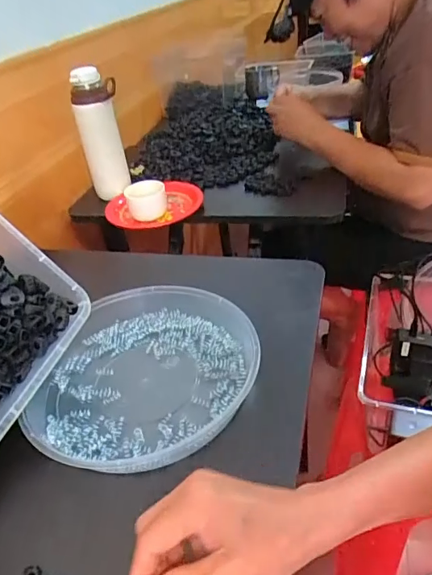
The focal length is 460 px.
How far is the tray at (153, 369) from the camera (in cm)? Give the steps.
Opposite edges: (205, 290), (88, 470)
Physical span: about 21.9 cm
Span in pixels = sqrt((205 - 88)^2 + (470 - 290)^2) = 215 px
Depth = focal length * physical span / span in pixels = 460 * 21.9 / 215 = 46.9 cm
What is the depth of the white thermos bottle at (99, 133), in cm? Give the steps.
Opposite edges: (88, 65), (110, 200)
Physical span: about 23.8 cm
Span in pixels = sqrt((110 - 88)^2 + (200 - 65)^2) = 137 px
Depth = focal length * physical span / span in pixels = 460 * 23.8 / 137 = 79.9 cm
